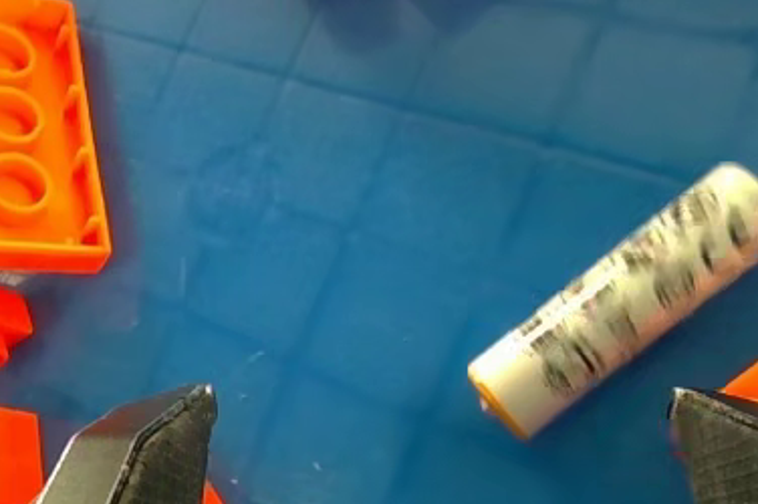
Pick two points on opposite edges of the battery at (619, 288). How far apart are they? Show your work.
Physical size: about 1.5 cm
Edges: (597, 260), (657, 337)
Size in the image = sqrt((657 - 597)^2 + (337 - 260)^2) = 98 px
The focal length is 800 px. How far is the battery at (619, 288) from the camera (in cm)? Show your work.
Depth = focal length * physical size / size in the image = 800 * 1.5 / 98 = 12.2 cm
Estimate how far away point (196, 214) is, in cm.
16.5
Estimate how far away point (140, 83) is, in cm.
17.7
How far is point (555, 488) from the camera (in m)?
0.129
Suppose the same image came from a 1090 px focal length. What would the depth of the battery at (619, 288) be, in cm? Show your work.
Depth = focal length * physical size / size in the image = 1090 * 1.5 / 98 = 16.7 cm
